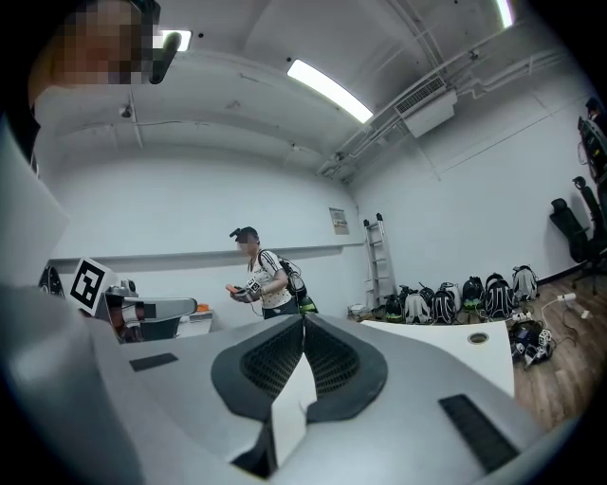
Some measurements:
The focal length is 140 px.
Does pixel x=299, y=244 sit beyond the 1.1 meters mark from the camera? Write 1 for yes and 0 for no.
1

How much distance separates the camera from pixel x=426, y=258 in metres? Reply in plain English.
1.9 meters from the camera.

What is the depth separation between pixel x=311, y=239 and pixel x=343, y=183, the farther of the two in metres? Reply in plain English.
Roughly 0.9 meters farther from the camera.

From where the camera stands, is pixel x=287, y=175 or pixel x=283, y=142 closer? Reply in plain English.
pixel x=283, y=142

